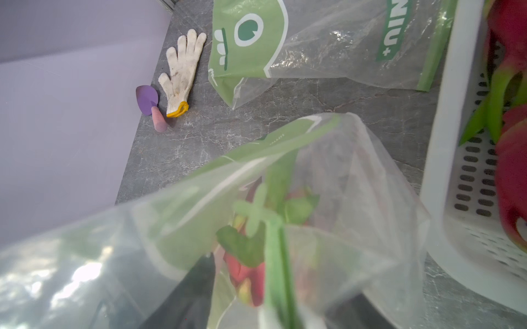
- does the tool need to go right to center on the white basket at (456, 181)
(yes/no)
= yes
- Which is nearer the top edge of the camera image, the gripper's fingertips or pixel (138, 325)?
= the gripper's fingertips
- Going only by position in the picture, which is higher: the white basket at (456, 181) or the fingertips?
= the white basket at (456, 181)
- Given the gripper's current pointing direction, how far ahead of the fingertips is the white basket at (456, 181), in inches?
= 4.1
